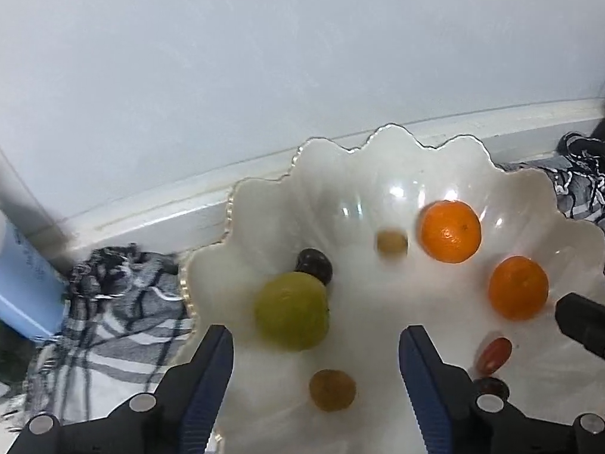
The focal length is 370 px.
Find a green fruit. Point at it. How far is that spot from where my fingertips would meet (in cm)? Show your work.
Where the fingertips would meet: pixel (315, 335), depth ≈ 13.1 cm
Green fruit: pixel (291, 314), depth ≈ 20.8 cm
Ahead = object depth - fingertip depth = 20.8 - 13.1 = 7.7 cm
Right of the fingertips ≈ -1.4 cm
Down from the fingertips ≈ 0.8 cm
Total distance = √(ahead² + right² + down²) = √(7.7² + (-1.4)² + 0.8²) = 7.9 cm
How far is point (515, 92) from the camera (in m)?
0.293
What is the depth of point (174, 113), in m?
0.214
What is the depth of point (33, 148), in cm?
18.5
